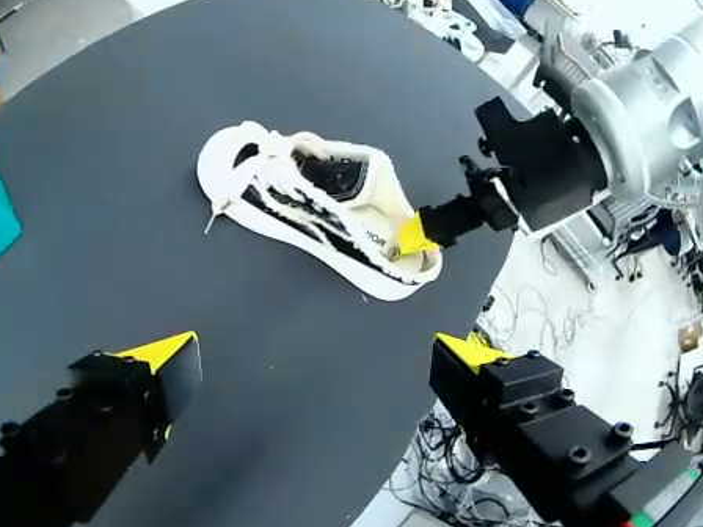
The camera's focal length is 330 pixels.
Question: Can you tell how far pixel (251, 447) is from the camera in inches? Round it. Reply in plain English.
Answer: Estimated at 10 inches.

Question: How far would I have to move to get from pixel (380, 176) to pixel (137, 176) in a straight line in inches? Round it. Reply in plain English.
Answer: My estimate is 10 inches.

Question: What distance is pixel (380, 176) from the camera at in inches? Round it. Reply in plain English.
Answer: I'd estimate 11 inches.

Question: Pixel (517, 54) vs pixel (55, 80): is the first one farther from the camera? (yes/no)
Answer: Yes.

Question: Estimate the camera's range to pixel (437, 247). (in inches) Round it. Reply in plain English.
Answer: Somewhere near 12 inches.

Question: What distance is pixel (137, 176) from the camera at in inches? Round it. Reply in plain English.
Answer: Roughly 11 inches from the viewpoint.

